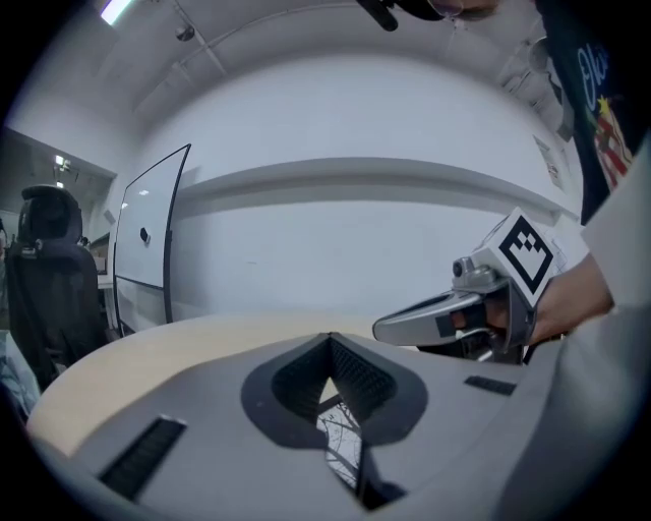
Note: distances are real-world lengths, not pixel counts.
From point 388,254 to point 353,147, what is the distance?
52.5 cm

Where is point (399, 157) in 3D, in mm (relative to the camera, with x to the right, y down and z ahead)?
(333, -458, 566)

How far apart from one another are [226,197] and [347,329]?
0.987m

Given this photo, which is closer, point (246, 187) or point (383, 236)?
point (383, 236)

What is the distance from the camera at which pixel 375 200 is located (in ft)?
2.312

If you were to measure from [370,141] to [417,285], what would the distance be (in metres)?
0.711

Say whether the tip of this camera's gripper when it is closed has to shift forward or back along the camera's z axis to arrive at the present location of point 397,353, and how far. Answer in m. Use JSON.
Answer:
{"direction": "back", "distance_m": 0.036}

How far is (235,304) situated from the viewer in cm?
81.8

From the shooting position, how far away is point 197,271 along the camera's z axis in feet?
2.817

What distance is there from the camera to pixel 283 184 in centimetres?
77.1

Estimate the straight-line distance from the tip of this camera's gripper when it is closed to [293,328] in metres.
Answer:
0.474

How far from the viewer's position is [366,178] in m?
0.711

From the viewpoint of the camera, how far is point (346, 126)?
0.598 m

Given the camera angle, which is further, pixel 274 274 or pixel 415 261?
pixel 274 274

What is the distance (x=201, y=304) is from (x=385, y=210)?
4.143 ft

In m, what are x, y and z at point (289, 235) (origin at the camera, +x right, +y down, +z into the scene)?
(-0.178, -0.126, 0.767)

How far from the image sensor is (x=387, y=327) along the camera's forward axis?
0.460ft

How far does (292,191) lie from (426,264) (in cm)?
77.5

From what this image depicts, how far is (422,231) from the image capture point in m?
0.670

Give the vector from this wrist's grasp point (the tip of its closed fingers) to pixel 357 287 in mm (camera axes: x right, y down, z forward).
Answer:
(150, 77, 603)

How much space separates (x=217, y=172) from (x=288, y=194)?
43.9 centimetres

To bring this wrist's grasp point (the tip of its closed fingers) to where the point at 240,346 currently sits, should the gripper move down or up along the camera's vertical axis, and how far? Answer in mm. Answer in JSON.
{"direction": "down", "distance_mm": 199}

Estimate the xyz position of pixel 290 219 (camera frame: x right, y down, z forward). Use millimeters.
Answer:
(-175, -212, 766)

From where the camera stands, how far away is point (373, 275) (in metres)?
0.702
